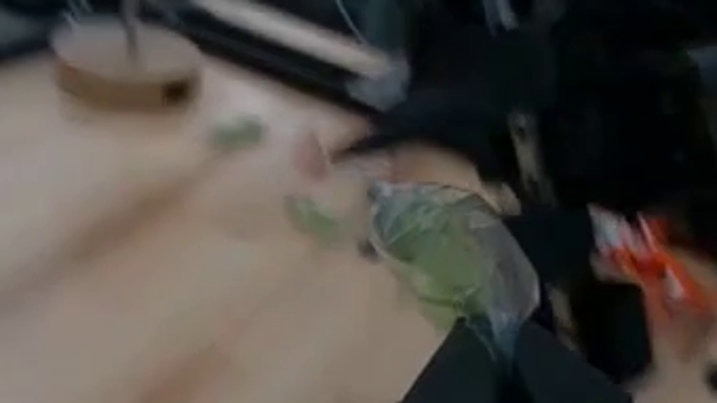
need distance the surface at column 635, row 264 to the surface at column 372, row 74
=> roughly 15.4 inches
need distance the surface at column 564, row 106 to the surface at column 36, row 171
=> roughly 18.1 inches
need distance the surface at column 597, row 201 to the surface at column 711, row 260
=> roughly 18.4 inches
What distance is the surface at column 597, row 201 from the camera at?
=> Roughly 9.7 inches.
